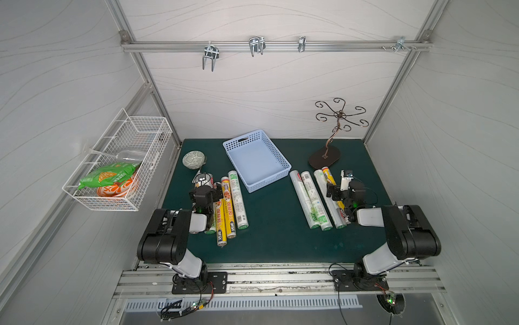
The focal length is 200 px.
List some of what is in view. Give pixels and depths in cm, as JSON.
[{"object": "green snack bag", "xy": [114, 173], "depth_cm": 55.4}, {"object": "bronze jewelry tree stand", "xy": [326, 155], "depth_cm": 113.4}, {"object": "white slotted cable duct", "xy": [144, 305], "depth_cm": 70.0}, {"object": "orange snack bag", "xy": [119, 189], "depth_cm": 63.5}]
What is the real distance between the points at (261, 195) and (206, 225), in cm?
36.2
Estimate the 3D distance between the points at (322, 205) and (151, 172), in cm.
72.0
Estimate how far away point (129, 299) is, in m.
0.714
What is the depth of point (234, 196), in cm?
94.2
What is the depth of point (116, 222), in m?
0.731
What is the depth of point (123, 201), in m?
0.563
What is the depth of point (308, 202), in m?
0.933
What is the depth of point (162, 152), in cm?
75.2
